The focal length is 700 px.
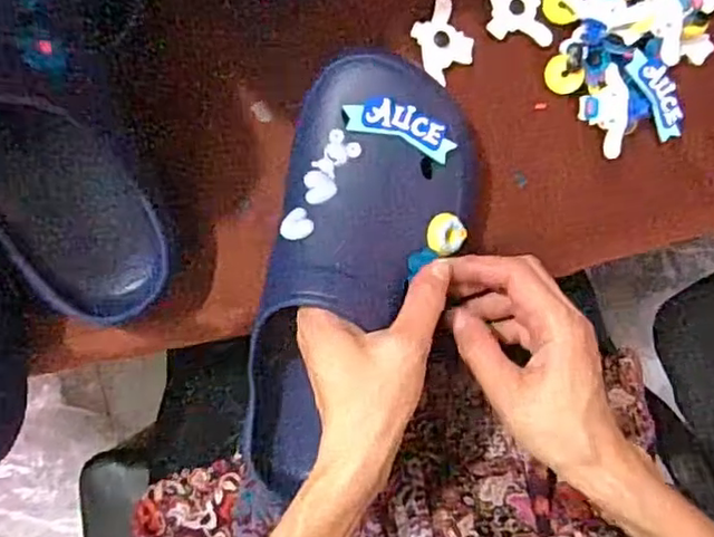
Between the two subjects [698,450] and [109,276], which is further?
[698,450]

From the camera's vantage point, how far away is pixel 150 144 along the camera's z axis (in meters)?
0.41

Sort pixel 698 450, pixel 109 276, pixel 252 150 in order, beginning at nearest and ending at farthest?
pixel 109 276
pixel 252 150
pixel 698 450

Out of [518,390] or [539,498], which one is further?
[539,498]

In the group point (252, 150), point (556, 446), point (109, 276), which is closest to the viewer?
point (556, 446)

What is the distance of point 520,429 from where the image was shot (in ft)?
1.20

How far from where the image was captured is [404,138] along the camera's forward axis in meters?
0.38

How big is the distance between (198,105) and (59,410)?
2.459 feet

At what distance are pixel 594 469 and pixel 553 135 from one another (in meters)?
0.22

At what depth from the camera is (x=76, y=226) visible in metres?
0.40

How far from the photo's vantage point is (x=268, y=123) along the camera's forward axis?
457 mm

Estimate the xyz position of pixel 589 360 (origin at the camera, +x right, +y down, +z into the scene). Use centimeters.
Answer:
(12.3, 4.8, 36.4)

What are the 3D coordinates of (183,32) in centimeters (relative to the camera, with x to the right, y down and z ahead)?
(-10.1, -13.9, 41.3)

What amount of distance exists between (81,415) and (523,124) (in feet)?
2.78

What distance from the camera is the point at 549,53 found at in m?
0.45

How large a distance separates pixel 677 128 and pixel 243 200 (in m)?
0.29

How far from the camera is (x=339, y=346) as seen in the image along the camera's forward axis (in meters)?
0.36

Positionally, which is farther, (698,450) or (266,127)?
(698,450)

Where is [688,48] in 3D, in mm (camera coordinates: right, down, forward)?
(218, -145, 444)

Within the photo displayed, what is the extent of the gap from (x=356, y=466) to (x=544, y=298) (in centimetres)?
13.2

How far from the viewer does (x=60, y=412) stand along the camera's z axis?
3.386 ft

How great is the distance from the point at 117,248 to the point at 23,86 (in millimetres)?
100

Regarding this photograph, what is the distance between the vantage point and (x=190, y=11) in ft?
1.35
